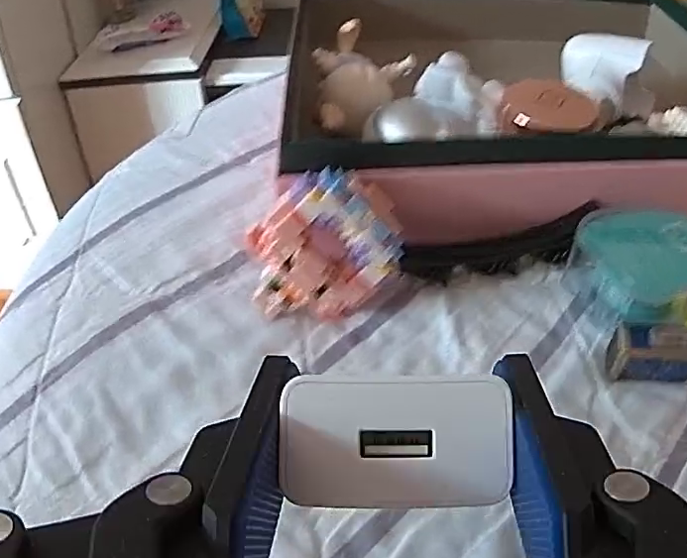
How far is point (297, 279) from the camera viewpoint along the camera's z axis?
0.233 m

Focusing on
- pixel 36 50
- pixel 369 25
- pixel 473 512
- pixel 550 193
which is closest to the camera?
pixel 473 512

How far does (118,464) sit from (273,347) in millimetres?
75

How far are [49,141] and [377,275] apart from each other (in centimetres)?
104.5

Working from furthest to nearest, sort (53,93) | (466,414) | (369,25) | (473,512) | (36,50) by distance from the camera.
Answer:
(53,93) > (36,50) > (369,25) > (473,512) > (466,414)

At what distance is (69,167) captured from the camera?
3.769 ft

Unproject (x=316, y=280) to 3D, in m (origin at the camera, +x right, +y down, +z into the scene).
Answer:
(-0.010, 0.001, 0.232)

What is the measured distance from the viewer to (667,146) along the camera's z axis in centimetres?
23.6

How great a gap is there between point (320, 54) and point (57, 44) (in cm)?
96.8

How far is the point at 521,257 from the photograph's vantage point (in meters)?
0.266

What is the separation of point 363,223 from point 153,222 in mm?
120

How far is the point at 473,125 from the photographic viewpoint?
26.5 centimetres

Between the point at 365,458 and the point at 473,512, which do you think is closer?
the point at 365,458

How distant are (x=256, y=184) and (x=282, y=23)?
1.097 metres

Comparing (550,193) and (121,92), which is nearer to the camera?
(550,193)

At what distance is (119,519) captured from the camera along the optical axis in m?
0.071

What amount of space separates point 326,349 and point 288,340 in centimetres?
1.5

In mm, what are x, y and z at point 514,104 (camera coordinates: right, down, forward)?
(77, -78, 260)

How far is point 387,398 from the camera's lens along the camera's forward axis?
0.096 metres

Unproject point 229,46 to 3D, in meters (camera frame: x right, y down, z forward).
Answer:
(-0.242, -0.476, 1.185)

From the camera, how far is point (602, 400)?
8.26 inches

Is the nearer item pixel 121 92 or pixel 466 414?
pixel 466 414

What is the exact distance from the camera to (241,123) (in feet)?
1.165
